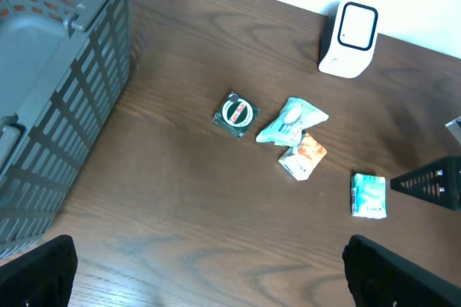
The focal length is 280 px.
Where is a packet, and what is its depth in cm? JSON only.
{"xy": [300, 116], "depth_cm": 49.3}
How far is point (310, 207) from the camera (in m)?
0.496
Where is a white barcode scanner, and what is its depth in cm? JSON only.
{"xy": [348, 37], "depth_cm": 51.4}
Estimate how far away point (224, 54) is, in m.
0.550
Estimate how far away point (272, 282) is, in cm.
45.5
